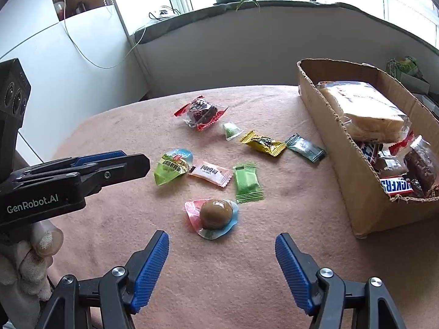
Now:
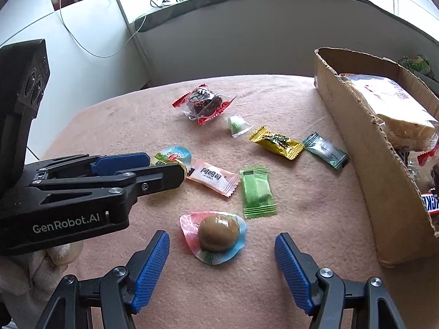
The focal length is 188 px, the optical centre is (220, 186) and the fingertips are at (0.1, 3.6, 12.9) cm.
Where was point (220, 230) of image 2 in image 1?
[217, 210]
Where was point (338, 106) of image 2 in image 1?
[314, 110]
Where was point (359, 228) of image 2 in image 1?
[334, 208]
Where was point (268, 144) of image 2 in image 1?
[256, 145]
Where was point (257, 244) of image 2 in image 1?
[247, 222]
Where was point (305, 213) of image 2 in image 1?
[287, 197]
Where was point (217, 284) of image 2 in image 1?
[216, 255]
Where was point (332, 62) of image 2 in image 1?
[312, 72]
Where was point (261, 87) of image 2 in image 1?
[251, 97]
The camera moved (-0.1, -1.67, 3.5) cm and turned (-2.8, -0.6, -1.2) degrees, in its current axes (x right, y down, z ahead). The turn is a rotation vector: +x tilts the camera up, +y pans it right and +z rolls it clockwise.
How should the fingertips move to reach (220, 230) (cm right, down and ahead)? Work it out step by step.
Match in image 1: (217, 210)
Lens distortion: small
With the camera's turn undone = (217, 210) rotated by (2.8, 0.6, 1.2) degrees = (219, 201)
Parallax in y = 201 - 230 = -29 px
Pixels from centre = 201 - 186 = 15 px
Depth = (focal length * move down - pixels from centre * move ahead) / parallax = (188 * (-1.67) - 15 * 3.5) / (-29) = (-313.96 - 52.5) / (-29) = -366.46 / (-29) = 12.6 cm
Right of the camera = (x - centre x) * depth / focal length = (220 - 220) * 12.6 / 188 = 0.0 cm
Down from the camera = (y - centre y) * depth / focal length = (230 - 186) * 12.6 / 188 = 2.9 cm
Offset = (right, down, depth) - fingertips = (0.0, 2.9, 12.6) - (0.1, 3.6, 12.9) = (-0.1, -0.7, -0.3) cm
Is that point where the fingertips would close? yes
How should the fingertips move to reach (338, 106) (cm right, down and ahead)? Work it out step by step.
Match in image 1: (314, 110)
Lens distortion: too large to triangulate
Estimated depth ≈ 14.9 cm
Right of the camera ≈ 11.8 cm
Down from the camera ≈ -7.9 cm
Offset = (right, down, depth) - fingertips = (11.8, -7.9, 14.9) - (0.1, 3.6, 12.9) = (11.7, -11.5, 2.0) cm
Is that point where the fingertips would close? no
